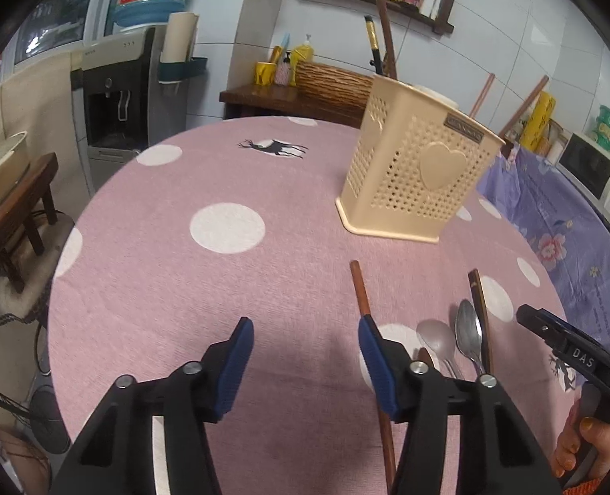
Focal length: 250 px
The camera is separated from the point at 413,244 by 26.3 centimeters.
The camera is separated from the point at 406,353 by 8.3 centimeters.
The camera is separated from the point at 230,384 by 7.5 centimeters.
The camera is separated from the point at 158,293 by 15.3 centimeters.
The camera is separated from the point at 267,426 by 11.0 centimeters.
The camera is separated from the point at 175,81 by 51.7 centimeters.
